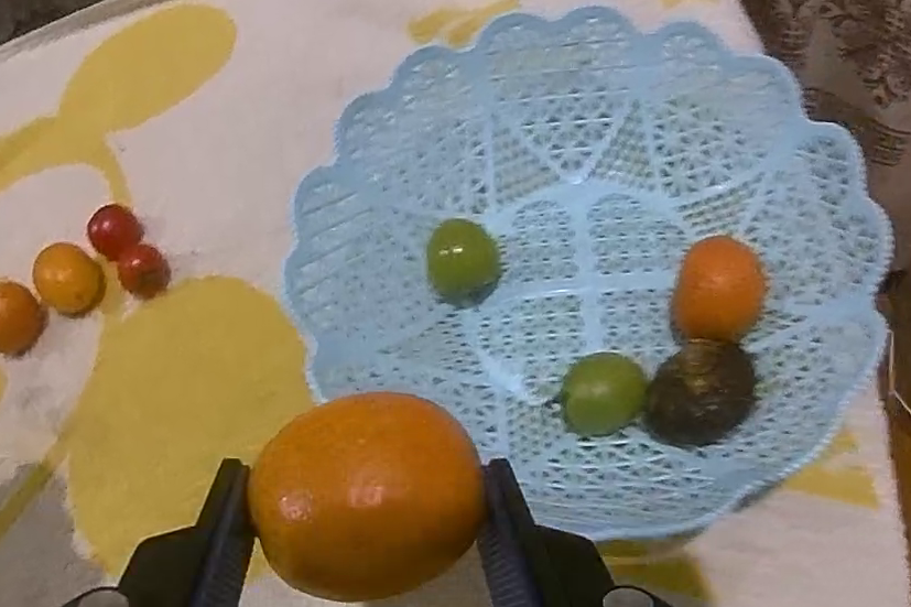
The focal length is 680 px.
[request] If I put my fingers on the right side of the small orange fruit located at column 364, row 495, from the camera's view, are they between the small orange fruit located at column 364, row 495 and the green fruit located at column 602, row 386?
[reply] yes
[request] If someone looks at a mirrored copy of this photo, which side, left or right, should they search for the light blue lattice basket located at column 596, row 142?
[reply] left
[request] Which direction, left or right from the camera's perspective, does the green fruit located at column 602, row 386 travel if someone pushes it directly toward the small orange fruit located at column 364, row 495?
[reply] left
[request] Suppose the small orange fruit located at column 364, row 495 and the green fruit located at column 602, row 386 were shifted, keeping their distances from the camera, so it looked straight through both. Which would be in front, the green fruit located at column 602, row 386 or the small orange fruit located at column 364, row 495?
[reply] the small orange fruit
